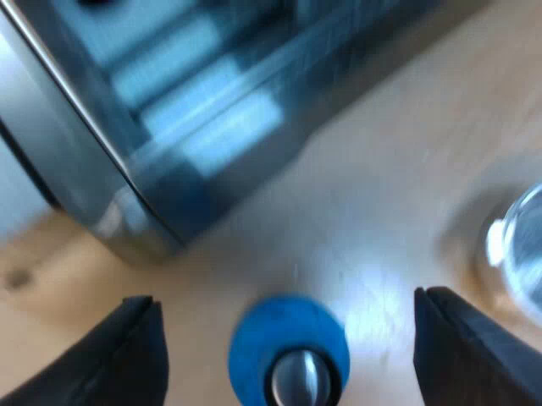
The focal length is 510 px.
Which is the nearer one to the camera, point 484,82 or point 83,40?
point 83,40

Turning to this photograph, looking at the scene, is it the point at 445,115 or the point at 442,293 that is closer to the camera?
the point at 442,293

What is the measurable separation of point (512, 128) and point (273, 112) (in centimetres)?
13.0

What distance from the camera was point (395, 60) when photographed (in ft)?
0.647

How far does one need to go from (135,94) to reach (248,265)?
0.091 metres

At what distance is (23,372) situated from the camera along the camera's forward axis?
8.78 inches

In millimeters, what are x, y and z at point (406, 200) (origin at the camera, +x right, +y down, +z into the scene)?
(60, -7, 240)

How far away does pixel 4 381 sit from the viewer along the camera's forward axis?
0.222 metres

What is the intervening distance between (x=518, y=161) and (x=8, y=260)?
0.222m

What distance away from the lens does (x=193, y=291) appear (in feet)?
0.757

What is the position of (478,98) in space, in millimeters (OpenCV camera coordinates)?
(96, -56, 248)

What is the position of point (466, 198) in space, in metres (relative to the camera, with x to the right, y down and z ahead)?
(0.088, -0.008, 0.242)

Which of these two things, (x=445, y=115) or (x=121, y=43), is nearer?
(x=121, y=43)

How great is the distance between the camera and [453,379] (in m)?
0.098

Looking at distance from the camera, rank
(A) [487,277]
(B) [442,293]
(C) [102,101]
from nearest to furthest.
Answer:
(B) [442,293]
(C) [102,101]
(A) [487,277]

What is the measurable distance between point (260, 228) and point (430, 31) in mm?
108

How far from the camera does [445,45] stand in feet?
0.822

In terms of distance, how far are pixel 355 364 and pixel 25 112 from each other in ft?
0.548

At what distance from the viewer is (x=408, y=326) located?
9.16 inches

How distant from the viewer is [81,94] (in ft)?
0.592

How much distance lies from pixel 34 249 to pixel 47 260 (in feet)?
0.061

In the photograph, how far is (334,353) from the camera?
21.2 cm

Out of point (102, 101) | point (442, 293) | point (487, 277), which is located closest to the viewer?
point (442, 293)
